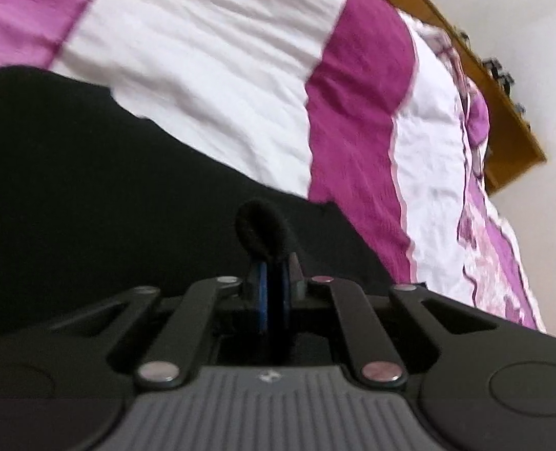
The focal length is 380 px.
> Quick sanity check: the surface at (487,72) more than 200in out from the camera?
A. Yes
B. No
B
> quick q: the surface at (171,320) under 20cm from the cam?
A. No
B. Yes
B
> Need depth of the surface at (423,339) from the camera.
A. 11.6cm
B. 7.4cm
B
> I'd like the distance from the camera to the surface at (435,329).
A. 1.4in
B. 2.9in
B
